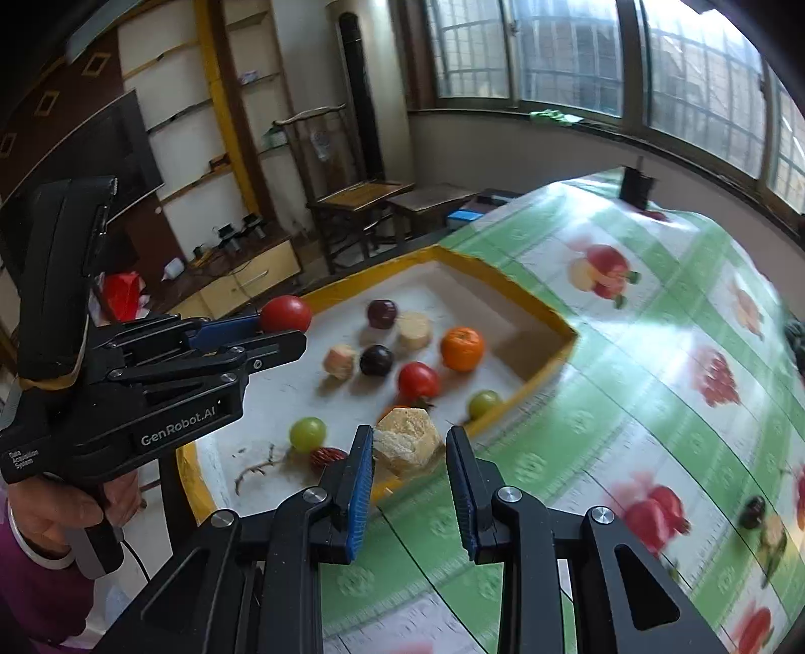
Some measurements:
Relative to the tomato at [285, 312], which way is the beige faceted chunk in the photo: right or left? right
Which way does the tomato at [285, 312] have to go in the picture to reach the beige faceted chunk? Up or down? down
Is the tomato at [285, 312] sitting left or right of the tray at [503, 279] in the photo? left
